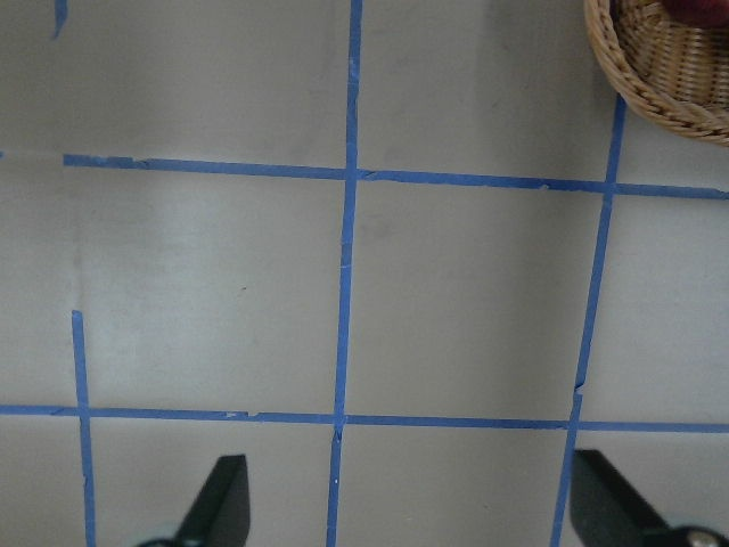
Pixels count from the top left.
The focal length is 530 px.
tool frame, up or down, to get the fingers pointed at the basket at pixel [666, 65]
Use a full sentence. To aim directly at the basket at pixel [666, 65], the end effector must shift, in its own frame, up.
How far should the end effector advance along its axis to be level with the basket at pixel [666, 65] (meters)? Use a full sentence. The forward offset of the basket at pixel [666, 65] from the gripper's fingertips along the tool axis is 0.314 m.
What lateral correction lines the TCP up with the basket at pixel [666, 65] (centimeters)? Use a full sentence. The arm's lateral step to align the jaws with the basket at pixel [666, 65] is 24.1 cm to the right.
